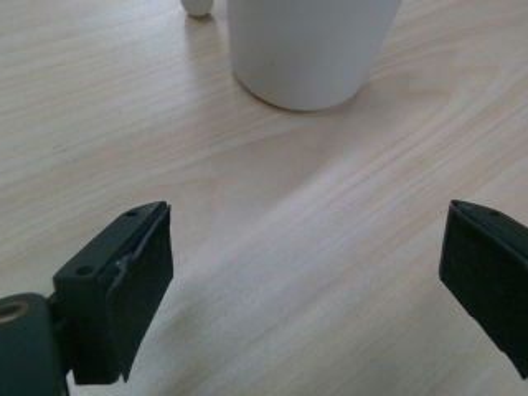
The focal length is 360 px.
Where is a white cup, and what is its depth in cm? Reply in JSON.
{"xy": [306, 43], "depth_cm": 13.3}
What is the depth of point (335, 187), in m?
0.156
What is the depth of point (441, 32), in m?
0.213
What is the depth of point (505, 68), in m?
0.204
